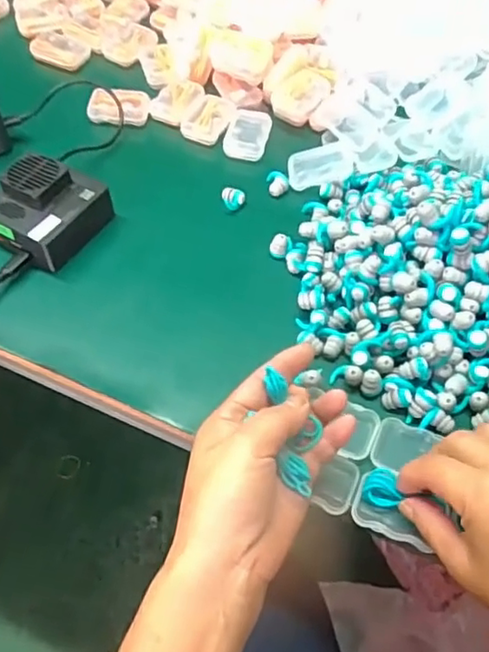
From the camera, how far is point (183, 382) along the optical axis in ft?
1.393

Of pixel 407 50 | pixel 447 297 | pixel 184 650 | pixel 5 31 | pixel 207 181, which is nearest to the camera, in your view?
pixel 184 650

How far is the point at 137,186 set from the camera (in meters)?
0.528

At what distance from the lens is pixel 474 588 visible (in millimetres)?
291

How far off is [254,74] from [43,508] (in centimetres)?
88.9

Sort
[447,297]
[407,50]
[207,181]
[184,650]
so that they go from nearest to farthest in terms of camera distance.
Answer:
[184,650] < [447,297] < [207,181] < [407,50]

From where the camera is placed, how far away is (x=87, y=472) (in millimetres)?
1144

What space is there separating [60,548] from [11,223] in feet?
2.731

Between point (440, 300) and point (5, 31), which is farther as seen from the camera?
point (5, 31)

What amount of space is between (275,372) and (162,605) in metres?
0.133

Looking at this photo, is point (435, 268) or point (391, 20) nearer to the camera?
point (435, 268)

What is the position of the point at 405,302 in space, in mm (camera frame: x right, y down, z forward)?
(112, -17, 415)

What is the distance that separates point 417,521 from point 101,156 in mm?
407

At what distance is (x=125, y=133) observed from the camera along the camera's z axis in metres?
0.567

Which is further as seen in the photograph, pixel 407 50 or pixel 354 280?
pixel 407 50

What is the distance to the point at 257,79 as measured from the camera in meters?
0.574

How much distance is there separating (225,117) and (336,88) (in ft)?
0.353

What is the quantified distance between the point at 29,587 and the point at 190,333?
33.76 inches

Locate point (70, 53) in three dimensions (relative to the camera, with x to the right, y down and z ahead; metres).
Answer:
(-0.176, -0.275, 0.620)

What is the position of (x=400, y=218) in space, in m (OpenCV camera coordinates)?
(0.113, -0.077, 0.433)

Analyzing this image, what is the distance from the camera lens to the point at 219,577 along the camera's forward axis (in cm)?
27.6

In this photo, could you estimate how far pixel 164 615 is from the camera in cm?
27.2

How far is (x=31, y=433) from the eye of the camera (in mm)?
1153
